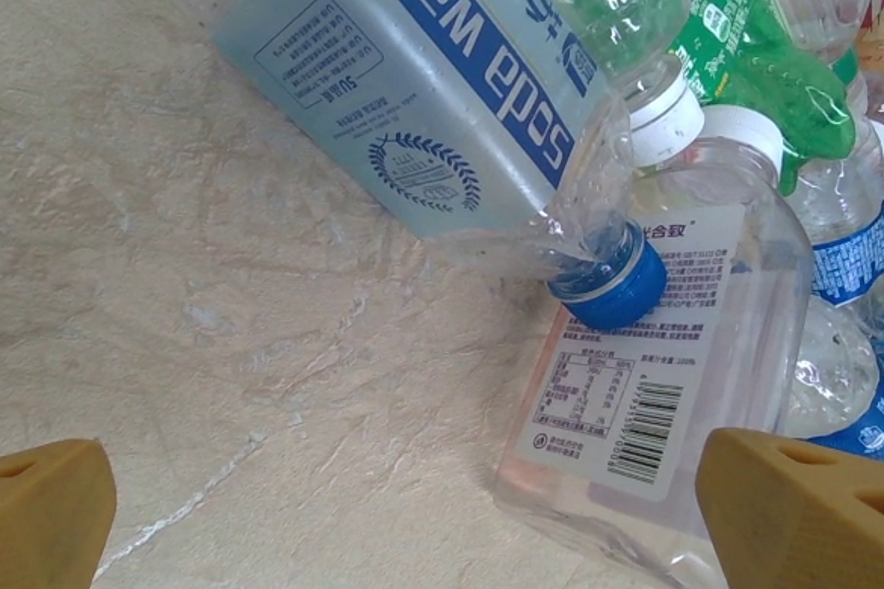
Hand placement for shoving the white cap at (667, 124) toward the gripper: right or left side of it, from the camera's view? right
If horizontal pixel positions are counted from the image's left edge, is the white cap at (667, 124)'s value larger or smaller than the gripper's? larger
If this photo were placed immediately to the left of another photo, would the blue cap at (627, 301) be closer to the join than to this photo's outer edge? yes
